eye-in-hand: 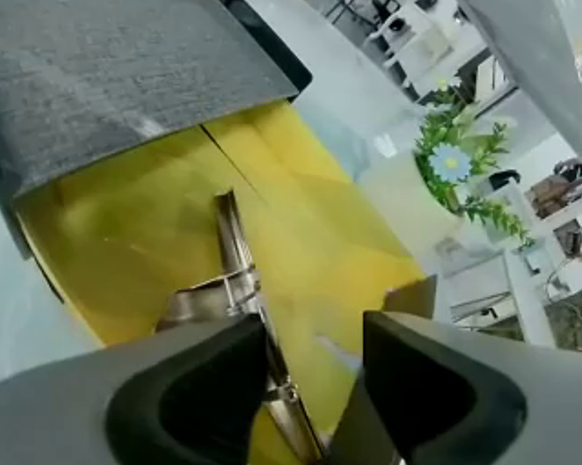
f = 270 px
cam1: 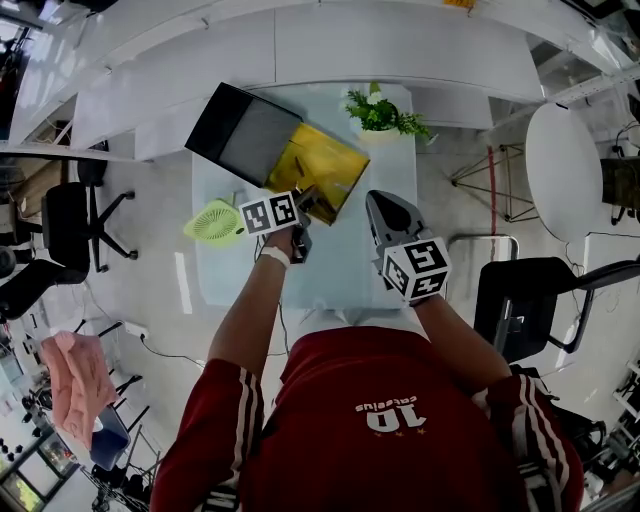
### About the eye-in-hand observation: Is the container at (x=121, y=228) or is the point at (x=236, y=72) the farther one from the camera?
The point at (x=236, y=72)

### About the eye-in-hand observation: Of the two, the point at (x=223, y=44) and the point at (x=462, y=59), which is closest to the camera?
The point at (x=223, y=44)

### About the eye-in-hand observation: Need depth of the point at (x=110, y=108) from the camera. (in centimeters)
9.8 centimeters

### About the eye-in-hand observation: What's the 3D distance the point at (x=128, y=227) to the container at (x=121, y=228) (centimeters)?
0.4 centimeters

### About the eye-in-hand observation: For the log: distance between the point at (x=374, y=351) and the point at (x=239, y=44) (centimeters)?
21.2 centimeters

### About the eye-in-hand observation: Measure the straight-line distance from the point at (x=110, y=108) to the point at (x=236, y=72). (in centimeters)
9.3 centimeters

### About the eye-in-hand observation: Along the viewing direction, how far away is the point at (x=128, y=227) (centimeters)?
13.8 centimeters

